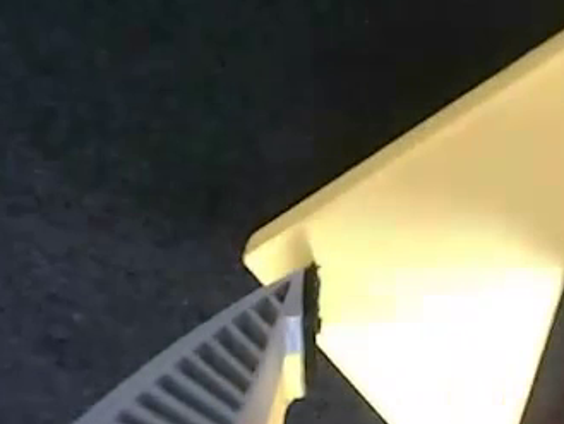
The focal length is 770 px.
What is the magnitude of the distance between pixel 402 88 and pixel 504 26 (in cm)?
1.6

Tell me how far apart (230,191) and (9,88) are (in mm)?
33

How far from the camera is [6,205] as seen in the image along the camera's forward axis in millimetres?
120

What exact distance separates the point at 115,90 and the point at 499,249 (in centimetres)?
6.1

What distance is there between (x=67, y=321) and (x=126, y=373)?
1.3cm

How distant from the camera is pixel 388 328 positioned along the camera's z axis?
4.84 inches

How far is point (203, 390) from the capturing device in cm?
9.8

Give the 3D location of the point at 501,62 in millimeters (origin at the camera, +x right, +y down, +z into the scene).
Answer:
(30, -21, 105)

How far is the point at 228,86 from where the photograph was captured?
11.0cm

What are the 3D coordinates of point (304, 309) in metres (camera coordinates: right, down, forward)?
(0.003, 0.014, 0.113)

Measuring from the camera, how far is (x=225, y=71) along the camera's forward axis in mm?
109

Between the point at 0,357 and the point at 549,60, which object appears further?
the point at 0,357

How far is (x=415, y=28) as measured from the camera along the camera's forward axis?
10.3 cm

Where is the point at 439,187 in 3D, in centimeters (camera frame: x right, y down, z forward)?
(2.3, -0.3, 11.1)

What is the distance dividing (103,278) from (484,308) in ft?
0.195

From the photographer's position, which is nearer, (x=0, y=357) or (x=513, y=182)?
(x=513, y=182)

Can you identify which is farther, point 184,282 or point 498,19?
point 184,282

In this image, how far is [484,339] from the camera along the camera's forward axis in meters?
0.122

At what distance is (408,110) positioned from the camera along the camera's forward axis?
10.9cm

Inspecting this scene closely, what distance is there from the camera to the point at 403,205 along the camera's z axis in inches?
4.44

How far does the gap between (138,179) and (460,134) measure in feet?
0.157
